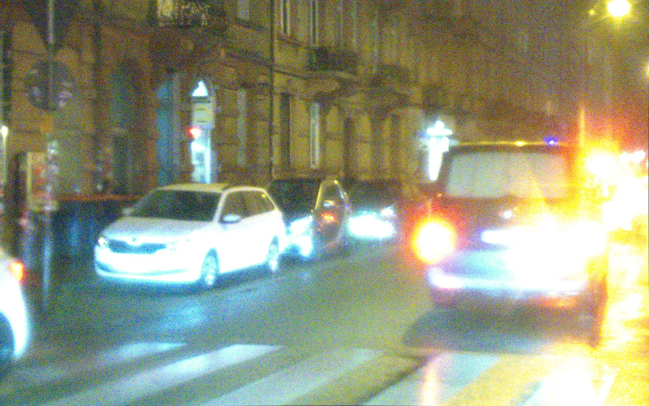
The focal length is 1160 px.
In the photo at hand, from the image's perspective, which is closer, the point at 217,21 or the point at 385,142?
the point at 217,21

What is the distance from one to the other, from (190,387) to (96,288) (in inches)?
314

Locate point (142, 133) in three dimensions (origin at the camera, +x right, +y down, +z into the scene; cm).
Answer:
(-378, -136, 2431)

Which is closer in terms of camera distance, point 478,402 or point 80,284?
point 478,402

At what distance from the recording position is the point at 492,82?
2361 inches

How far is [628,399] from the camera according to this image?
806 centimetres

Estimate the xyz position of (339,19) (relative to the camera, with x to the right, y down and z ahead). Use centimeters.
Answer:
(53, -557, 3614)

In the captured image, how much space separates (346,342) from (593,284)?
305cm

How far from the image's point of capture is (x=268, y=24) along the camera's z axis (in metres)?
30.4

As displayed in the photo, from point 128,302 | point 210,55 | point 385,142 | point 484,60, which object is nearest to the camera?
point 128,302

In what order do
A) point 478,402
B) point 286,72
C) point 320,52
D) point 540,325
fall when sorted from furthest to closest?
point 320,52 > point 286,72 > point 540,325 > point 478,402

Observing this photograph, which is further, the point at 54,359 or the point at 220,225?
the point at 220,225

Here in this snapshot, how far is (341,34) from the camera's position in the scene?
36232 mm

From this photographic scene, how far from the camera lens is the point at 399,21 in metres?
42.4

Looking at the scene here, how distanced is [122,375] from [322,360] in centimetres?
164

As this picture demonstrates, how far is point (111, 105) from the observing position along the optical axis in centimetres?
2246

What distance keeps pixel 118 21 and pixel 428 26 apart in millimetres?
25734

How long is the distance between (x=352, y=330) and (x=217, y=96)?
50.4ft

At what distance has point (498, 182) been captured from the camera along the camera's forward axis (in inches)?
484

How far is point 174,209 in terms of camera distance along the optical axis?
16.4m

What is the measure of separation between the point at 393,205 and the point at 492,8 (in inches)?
1405

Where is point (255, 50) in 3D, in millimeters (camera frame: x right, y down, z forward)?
(-1684, -3699, 29021)

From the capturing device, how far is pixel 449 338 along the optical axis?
10.6 meters
